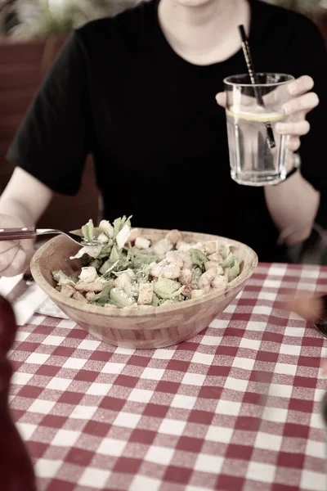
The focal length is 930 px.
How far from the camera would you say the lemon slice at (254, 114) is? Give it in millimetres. 1059 mm.
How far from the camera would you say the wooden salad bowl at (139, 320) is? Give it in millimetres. 860 mm.
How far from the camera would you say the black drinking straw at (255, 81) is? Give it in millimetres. 1078 mm.
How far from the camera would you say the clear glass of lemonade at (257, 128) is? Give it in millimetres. 1083 mm.
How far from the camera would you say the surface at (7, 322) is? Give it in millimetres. 728 mm.
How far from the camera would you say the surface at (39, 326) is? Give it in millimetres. 978 mm.
